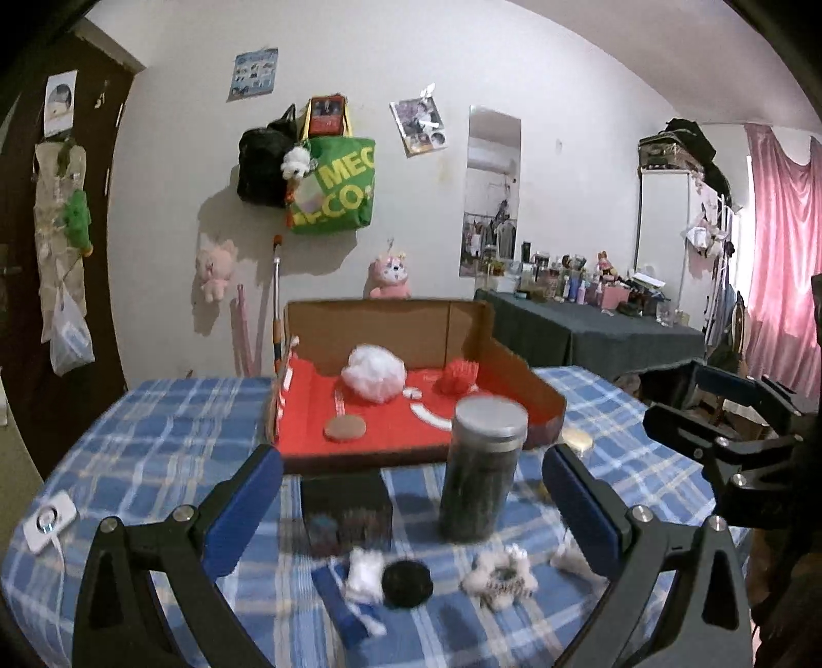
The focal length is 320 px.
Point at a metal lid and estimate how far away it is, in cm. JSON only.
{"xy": [490, 416], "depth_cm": 22.8}
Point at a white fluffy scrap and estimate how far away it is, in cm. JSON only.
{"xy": [364, 573], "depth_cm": 18.8}
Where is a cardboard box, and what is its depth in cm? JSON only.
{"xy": [519, 367], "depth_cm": 47.6}
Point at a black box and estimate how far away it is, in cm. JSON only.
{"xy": [346, 514], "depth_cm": 20.8}
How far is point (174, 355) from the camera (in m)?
1.21
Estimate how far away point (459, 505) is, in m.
0.24
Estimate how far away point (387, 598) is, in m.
0.18
